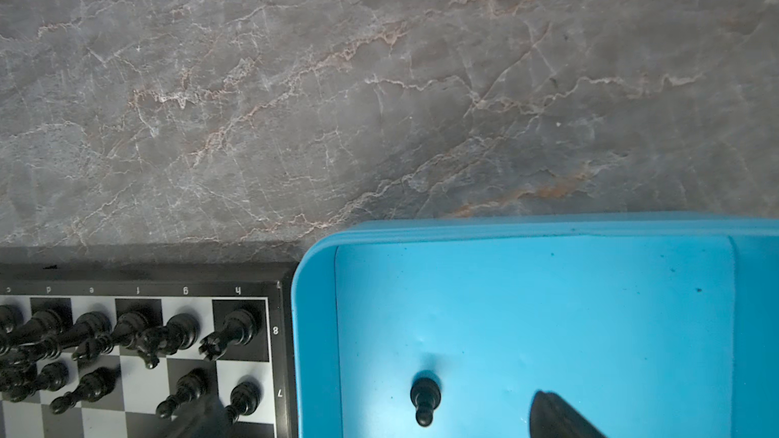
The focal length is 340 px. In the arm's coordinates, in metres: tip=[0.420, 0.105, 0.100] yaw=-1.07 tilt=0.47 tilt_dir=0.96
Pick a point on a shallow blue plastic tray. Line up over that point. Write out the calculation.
Shallow blue plastic tray: pixel (698, 327)
Spot straight below the gripper: (408, 312)
Gap right in the image ≈ 0.128 m
Gap up in the image ≈ 0.001 m
Image right, in the arm's axes = (cos(yaw), sin(yaw)) = (cos(-1.07), sin(-1.07)) = (0.480, -0.877)
Image up, in the arm's axes = (-sin(yaw), cos(yaw)) = (0.877, 0.480)
Move = gap right × image right + gap up × image up = 0.128 × (0.480, -0.877) + 0.001 × (0.877, 0.480) = (0.062, -0.112) m
Target = tip + move = (0.420, 0.105) + (0.062, -0.112) = (0.482, -0.007) m
Distance to move = √(0.062² + (-0.112)²) = 0.128 m
Lined up to begin with (within 0.02 m)? 0.128 ≥ 0.02, so no
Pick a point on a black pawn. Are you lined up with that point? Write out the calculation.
Black pawn: pixel (97, 384)
Spot straight below the gripper: (408, 312)
Gap right in the image ≈ -0.175 m
Gap up in the image ≈ -0.045 m
Image right, in the arm's axes = (cos(yaw), sin(yaw)) = (cos(-1.07), sin(-1.07)) = (0.480, -0.877)
Image up, in the arm's axes = (-sin(yaw), cos(yaw)) = (0.877, 0.480)
Move = gap right × image right + gap up × image up = -0.175 × (0.480, -0.877) + (-0.045) × (0.877, 0.480) = (-0.123, 0.132) m
Target = tip + move = (0.420, 0.105) + (-0.123, 0.132) = (0.297, 0.237) m
Distance to move = √((-0.123)² + 0.132²) = 0.180 m
Lined up (within 0.02 m)? 0.180 ≥ 0.02, so no
